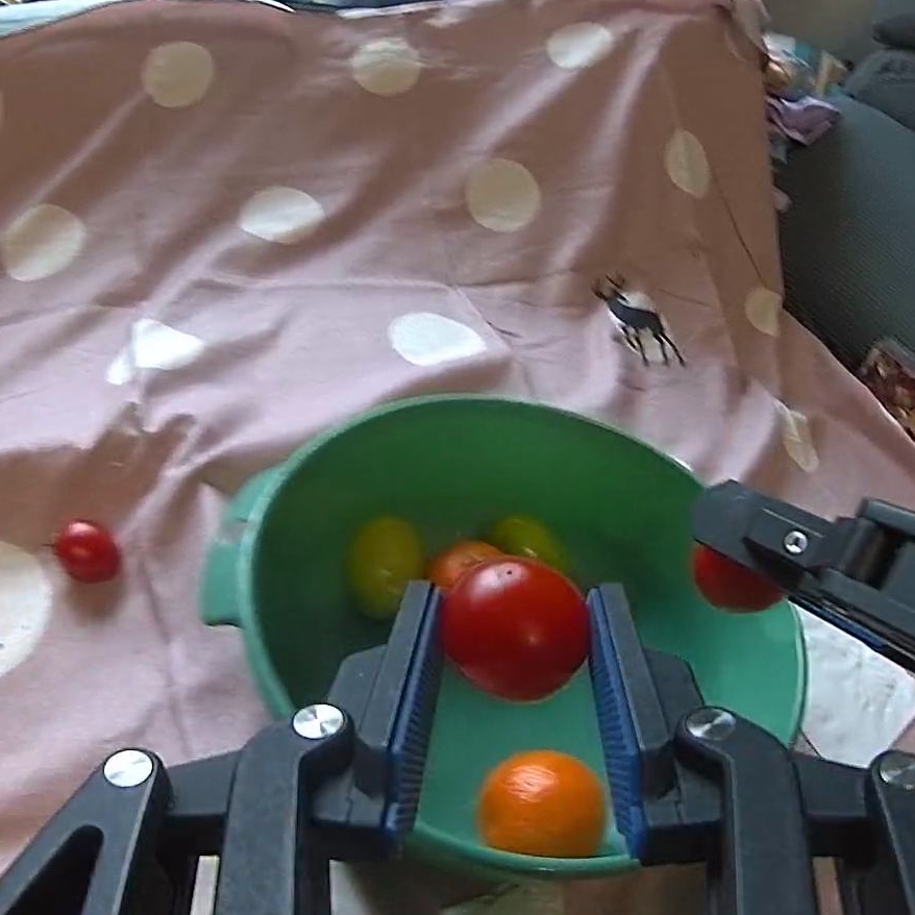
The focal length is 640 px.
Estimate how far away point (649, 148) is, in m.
0.553
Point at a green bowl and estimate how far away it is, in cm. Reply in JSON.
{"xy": [448, 463], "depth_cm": 28.5}
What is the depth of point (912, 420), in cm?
54.1
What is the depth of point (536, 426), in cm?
29.1
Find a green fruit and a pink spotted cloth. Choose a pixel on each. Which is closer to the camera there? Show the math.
Green fruit: at (385, 552), depth ≈ 26.1 cm
Pink spotted cloth: at (135, 247), depth ≈ 39.3 cm
Compare the depths: 26.1 < 39.3
Closer: green fruit
